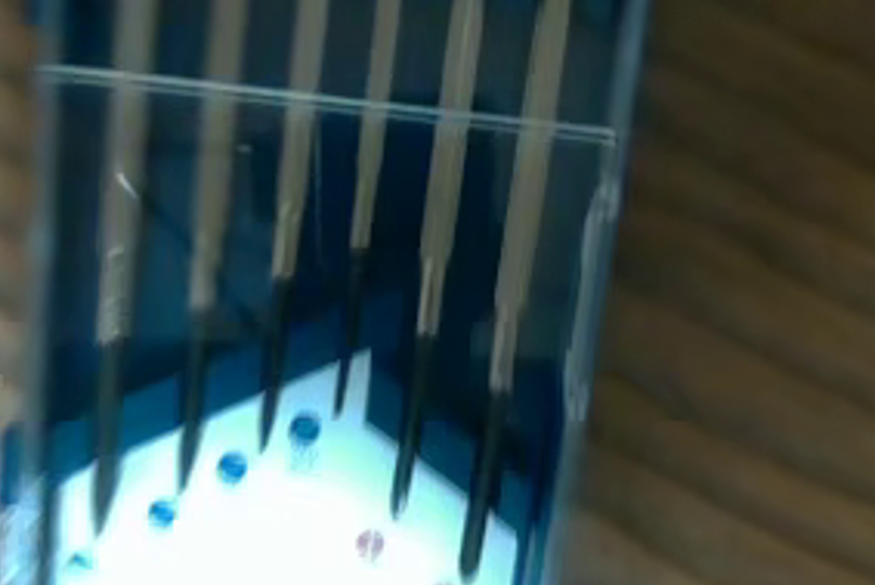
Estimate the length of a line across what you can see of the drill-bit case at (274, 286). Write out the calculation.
Real span ~ 7.4 cm
Opposite edges: (29, 274), (597, 304)
Span in pixels = sqrt((597 - 29)**2 + (304 - 274)**2) = 569 px
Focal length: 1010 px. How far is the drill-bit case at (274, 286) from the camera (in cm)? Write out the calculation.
Distance = focal length * real span / span in pixels = 1010 * 7.4 / 569 = 13.1 cm
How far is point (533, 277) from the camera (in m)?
0.130
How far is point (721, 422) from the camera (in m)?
0.142
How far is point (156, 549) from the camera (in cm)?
14.1
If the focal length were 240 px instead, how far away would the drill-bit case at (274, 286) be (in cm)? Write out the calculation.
Distance = focal length * real span / span in pixels = 240 * 7.4 / 569 = 3.1 cm
